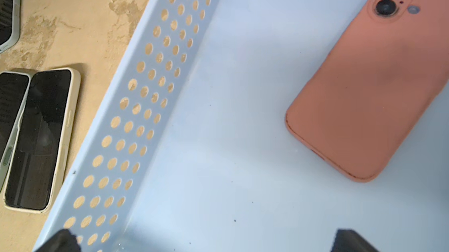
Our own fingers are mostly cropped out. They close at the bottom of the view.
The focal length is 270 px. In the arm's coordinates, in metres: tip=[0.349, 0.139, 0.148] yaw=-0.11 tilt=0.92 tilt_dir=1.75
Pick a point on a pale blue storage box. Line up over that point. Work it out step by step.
Pale blue storage box: pixel (158, 64)
Going straight down, the gripper lands at: (265, 231)
Offset right in the image ≈ -0.073 m
Offset up in the image ≈ 0.121 m
Image right, in the arm's axes = (cos(yaw), sin(yaw)) = (cos(-0.11), sin(-0.11)) = (0.994, -0.110)
Image up, in the arm's axes = (-sin(yaw), cos(yaw)) = (0.110, 0.994)
Move = offset right · image right + offset up · image up = -0.073 · (0.994, -0.110) + 0.121 · (0.110, 0.994) = (-0.059, 0.128) m
Target = tip + move = (0.349, 0.139) + (-0.059, 0.128) = (0.290, 0.267) m
Distance to move = √((-0.059)² + 0.128²) = 0.141 m
Lined up already (within 0.02 m)? 0.141 ≥ 0.02, so no
